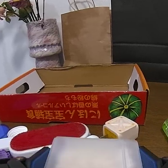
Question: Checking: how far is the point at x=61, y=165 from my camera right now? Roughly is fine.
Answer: Approximately 0.10m.

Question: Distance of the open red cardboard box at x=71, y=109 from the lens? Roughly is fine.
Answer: Approximately 0.31m.

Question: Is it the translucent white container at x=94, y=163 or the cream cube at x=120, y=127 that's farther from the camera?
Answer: The cream cube.

